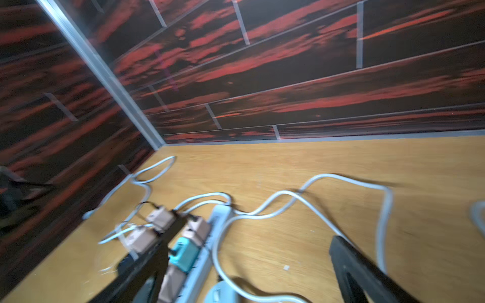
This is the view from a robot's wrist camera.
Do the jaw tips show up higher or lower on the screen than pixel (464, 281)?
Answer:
Higher
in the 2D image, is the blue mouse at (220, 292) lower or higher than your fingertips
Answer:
Lower
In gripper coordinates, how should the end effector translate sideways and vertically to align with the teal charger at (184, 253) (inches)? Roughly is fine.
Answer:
Left by 4 inches and down by 8 inches
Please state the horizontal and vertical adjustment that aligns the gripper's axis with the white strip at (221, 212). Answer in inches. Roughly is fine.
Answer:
Left by 2 inches and down by 8 inches
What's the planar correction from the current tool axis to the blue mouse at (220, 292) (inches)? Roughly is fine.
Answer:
Left by 2 inches and down by 9 inches
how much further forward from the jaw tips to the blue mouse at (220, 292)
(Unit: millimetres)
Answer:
84 millimetres
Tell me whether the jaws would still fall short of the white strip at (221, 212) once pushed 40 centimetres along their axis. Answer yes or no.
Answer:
No
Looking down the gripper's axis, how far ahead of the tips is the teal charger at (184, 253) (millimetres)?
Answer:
126 millimetres
